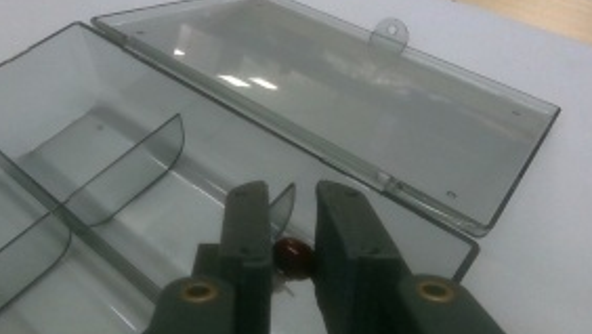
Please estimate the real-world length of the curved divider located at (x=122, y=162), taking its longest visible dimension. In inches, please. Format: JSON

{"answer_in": 2.2}

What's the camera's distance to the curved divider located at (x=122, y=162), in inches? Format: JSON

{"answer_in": 7.0}

